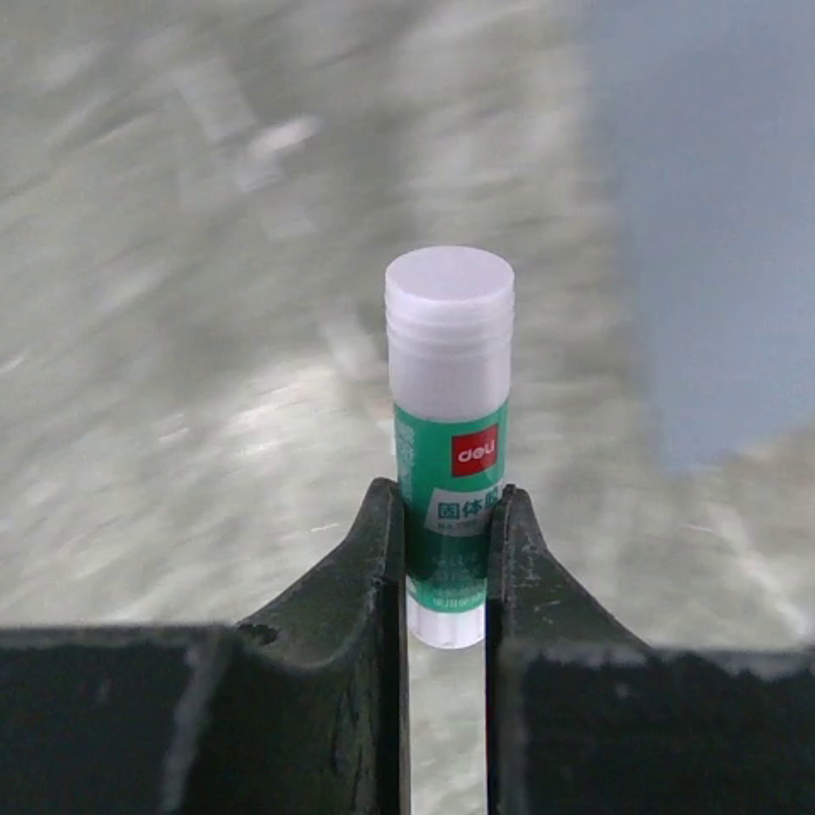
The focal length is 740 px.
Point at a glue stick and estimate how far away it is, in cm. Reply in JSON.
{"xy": [449, 281], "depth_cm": 10.8}
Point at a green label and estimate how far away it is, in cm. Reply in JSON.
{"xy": [449, 450], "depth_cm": 11.9}
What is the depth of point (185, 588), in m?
0.20
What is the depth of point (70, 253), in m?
0.16
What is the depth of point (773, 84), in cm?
19.3
